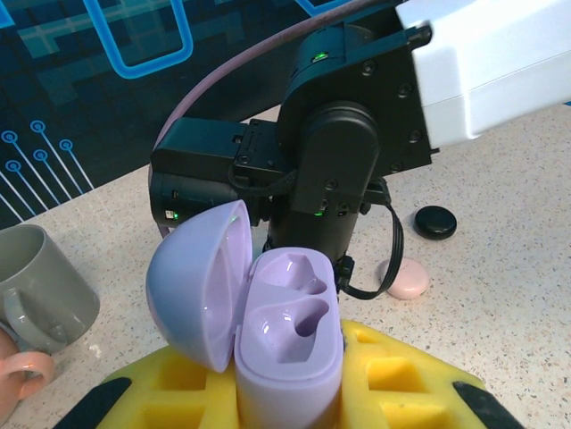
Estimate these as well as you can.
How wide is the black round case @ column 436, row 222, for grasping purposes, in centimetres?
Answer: 4.8 cm
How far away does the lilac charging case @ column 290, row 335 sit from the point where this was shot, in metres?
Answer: 0.069 m
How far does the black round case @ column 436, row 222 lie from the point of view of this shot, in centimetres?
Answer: 41.6 cm
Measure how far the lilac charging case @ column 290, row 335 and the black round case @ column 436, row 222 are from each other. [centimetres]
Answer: 39.2 cm
